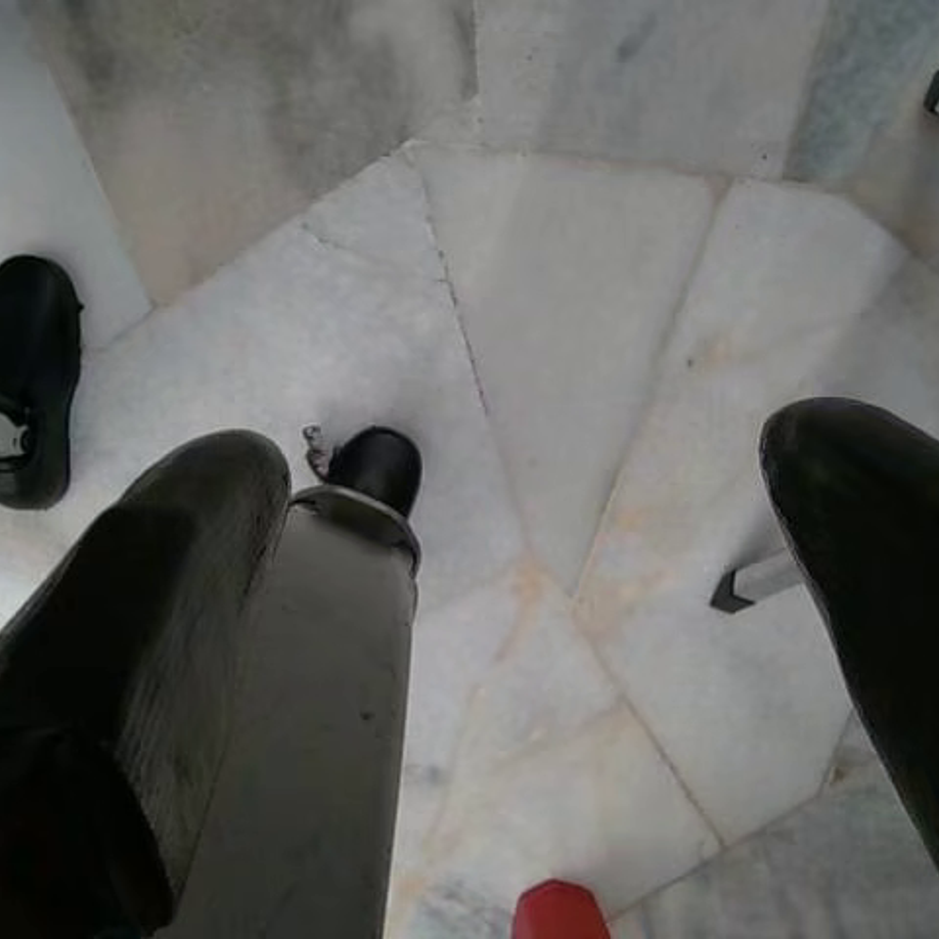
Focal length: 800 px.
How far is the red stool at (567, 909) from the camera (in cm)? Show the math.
Physical size ≈ 7.0 cm
Edges: (517, 909), (597, 909)
Size in pixels = 597 − 517 = 80 px
Depth = focal length × physical size / size in pixels = 800 × 7.0 / 80 = 70.0 cm
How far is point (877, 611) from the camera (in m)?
0.079
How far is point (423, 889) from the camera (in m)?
0.711
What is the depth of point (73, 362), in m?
0.610
